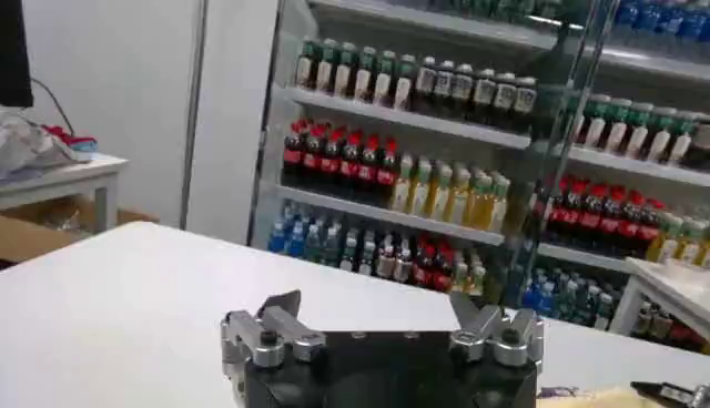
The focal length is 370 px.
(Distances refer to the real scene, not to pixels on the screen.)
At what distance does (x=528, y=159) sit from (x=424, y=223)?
0.434 m

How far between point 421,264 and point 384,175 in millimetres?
371

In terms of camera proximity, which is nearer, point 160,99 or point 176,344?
point 176,344

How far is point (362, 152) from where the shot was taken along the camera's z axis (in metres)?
1.377

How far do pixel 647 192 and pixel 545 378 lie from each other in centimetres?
154.5

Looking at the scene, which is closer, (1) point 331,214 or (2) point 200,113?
(1) point 331,214

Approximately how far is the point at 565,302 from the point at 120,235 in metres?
1.452

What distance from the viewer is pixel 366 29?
156.0 cm

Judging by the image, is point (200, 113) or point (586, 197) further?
point (200, 113)

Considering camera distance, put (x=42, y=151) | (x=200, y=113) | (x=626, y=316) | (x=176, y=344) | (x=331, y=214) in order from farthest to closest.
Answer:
(x=200, y=113)
(x=331, y=214)
(x=626, y=316)
(x=42, y=151)
(x=176, y=344)

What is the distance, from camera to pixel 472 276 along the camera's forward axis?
1423mm

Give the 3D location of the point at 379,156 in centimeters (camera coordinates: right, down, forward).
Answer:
(8.9, -19.5, 137.5)

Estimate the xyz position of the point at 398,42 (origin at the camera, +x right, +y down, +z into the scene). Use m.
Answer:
(0.183, -0.712, 1.562)

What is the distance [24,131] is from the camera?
0.788 m

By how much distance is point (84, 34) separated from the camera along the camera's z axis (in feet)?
6.457

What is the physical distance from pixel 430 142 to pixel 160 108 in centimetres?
148.9

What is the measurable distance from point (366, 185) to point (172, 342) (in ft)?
3.518

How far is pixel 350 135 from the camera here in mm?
1466

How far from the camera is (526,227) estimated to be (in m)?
1.257

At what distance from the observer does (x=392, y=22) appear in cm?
137.7

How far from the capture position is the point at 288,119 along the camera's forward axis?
1440 mm

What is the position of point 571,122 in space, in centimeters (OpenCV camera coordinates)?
(69.2, -27.8, 116.6)

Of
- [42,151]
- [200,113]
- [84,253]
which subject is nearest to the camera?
[84,253]
